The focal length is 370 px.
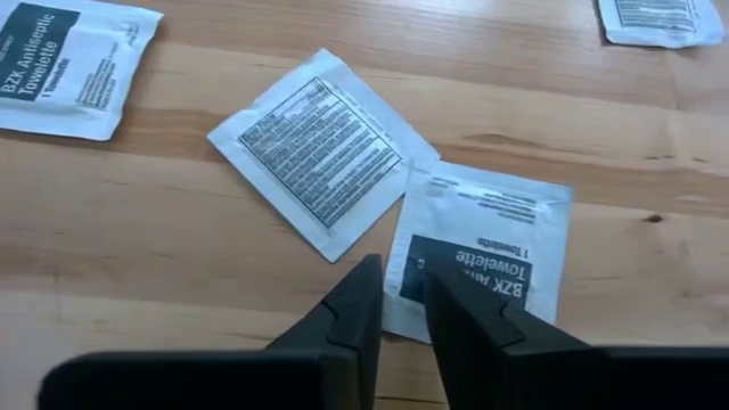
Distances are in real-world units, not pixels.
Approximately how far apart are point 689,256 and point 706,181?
3.0cm

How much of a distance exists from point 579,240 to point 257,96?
0.109 metres

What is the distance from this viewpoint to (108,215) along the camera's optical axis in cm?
10.0

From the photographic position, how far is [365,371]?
6.7 centimetres

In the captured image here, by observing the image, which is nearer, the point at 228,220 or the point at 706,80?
the point at 228,220

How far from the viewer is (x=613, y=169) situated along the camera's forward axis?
122 mm

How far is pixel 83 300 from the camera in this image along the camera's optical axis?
93 millimetres

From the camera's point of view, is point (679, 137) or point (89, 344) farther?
point (679, 137)

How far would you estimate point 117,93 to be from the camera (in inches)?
4.41

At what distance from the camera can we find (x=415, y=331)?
0.100 meters

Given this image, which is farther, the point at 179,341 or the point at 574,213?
the point at 574,213

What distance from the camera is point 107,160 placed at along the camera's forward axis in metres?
0.105

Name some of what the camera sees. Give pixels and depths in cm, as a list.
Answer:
- small white square towelette packet [484, 256]: 10.8 cm

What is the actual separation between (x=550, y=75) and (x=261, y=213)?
0.111 m

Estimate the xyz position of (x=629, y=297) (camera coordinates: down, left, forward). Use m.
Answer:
(0.027, -0.077, 0.108)

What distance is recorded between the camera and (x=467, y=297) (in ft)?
0.250

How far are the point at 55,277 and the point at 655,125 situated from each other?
0.191m

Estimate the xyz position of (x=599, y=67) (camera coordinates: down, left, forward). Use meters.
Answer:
(-0.051, -0.085, 0.135)
